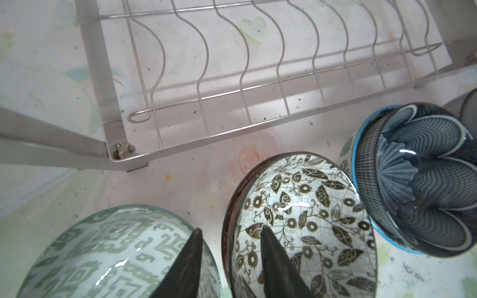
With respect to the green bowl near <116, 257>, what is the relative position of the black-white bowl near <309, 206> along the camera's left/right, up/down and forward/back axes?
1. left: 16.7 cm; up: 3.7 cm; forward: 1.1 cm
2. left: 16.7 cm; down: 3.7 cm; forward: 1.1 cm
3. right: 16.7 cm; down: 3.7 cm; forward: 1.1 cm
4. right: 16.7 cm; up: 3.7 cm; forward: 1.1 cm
4

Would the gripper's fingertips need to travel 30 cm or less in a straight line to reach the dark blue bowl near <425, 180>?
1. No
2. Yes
2

